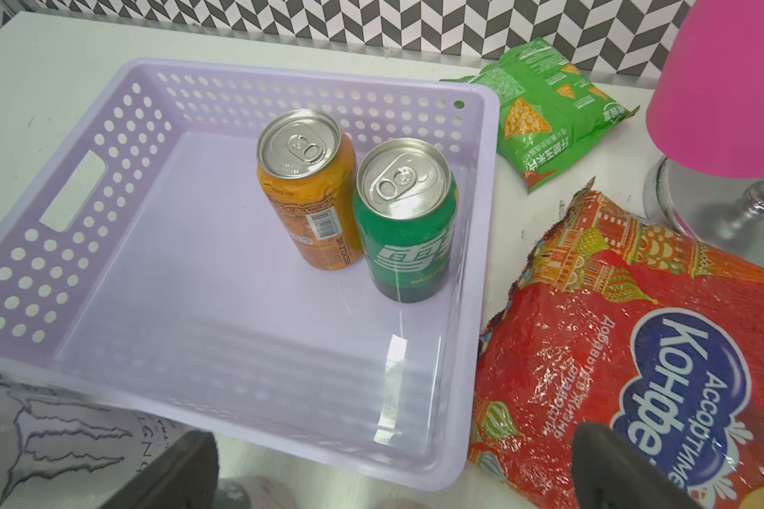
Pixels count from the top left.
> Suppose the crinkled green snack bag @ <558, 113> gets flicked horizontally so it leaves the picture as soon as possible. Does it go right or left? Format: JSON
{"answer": "right"}
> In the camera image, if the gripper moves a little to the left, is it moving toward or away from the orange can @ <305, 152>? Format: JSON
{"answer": "toward"}
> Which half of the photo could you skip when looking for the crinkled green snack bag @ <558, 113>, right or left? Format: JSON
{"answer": "left"}
